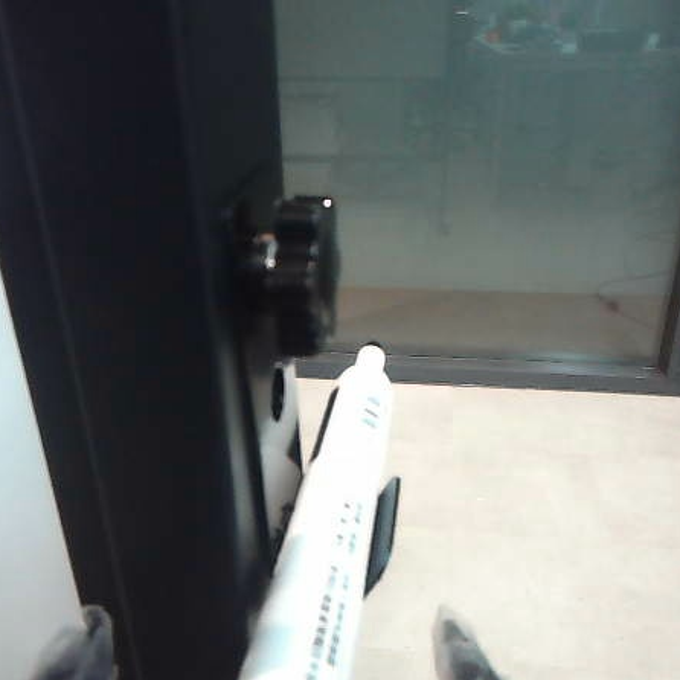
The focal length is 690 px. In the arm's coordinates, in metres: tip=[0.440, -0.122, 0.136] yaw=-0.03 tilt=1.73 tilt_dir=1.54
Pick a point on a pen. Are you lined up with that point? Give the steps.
Pen: pixel (328, 566)
Spot straight below the gripper: (274, 633)
Gap right in the picture ≈ 0.007 m
Gap up in the picture ≈ 0.013 m
Picture right, in the arm's axes = (cos(yaw), sin(yaw)) = (cos(-0.03), sin(-0.03)) = (1.000, -0.030)
Picture up, in the arm's axes = (-sin(yaw), cos(yaw)) = (0.030, 1.000)
Move = gap right × picture right + gap up × picture up = 0.007 × (1.000, -0.030) + 0.013 × (0.030, 1.000) = (0.007, 0.013) m
Goal = tip + move = (0.440, -0.122) + (0.007, 0.013) = (0.447, -0.109) m
Length of the move = √(0.007² + 0.013²) = 0.015 m
Lined up (within 0.02 m)? 0.015 < 0.02, so yes
